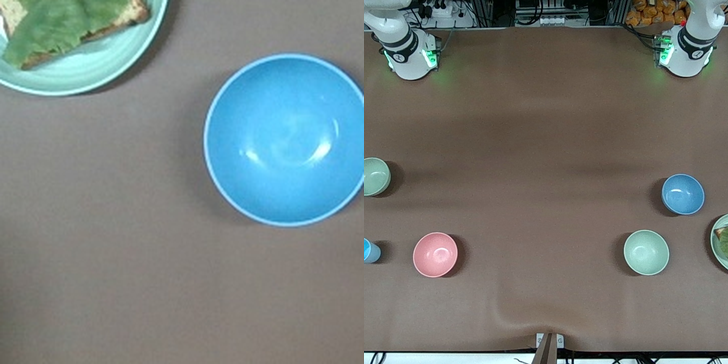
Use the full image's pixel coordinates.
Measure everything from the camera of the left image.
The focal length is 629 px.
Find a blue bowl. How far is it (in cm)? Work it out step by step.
Position in the image: (290, 139)
Endpoints: (289, 54), (289, 225)
Apparent size = 225 - 54 = 171 px
True size ≈ 13.6 cm
Distance from the camera = focal length · true size / apparent size = 629 · 13.6 / 171 = 50.0 cm
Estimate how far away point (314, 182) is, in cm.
54.0
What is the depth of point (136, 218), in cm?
57.2
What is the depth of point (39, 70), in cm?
52.4
